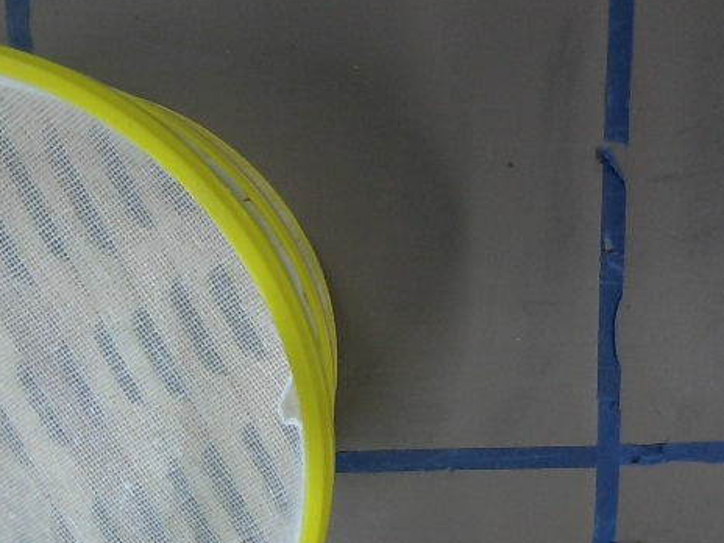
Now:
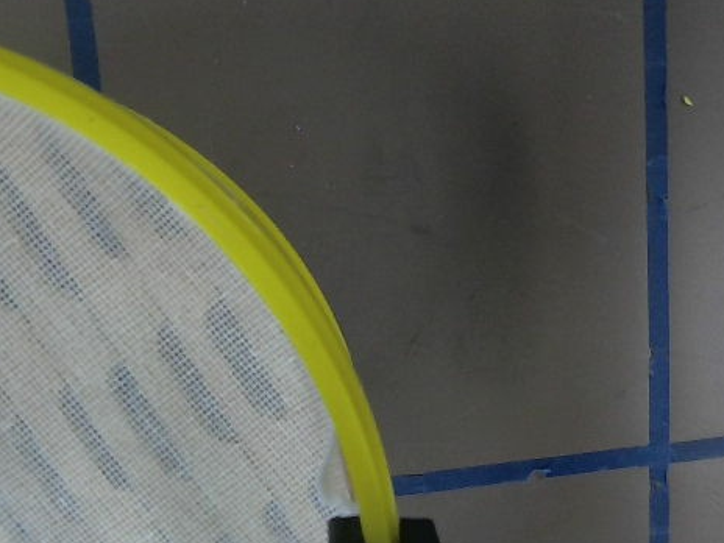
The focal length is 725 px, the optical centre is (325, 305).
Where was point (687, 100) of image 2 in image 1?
out of view
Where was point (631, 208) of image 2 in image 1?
out of view
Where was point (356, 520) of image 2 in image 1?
on the gripper
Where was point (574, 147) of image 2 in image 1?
out of view
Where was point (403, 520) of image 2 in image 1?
on the gripper
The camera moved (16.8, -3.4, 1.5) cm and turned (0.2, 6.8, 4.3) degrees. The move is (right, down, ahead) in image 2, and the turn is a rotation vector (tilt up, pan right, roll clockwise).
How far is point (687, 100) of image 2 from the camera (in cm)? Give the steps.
In image 1: out of view, so can't triangulate
Depth ≈ 31.0 cm
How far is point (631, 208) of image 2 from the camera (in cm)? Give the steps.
In image 1: out of view, so can't triangulate
Depth ≈ 31.5 cm
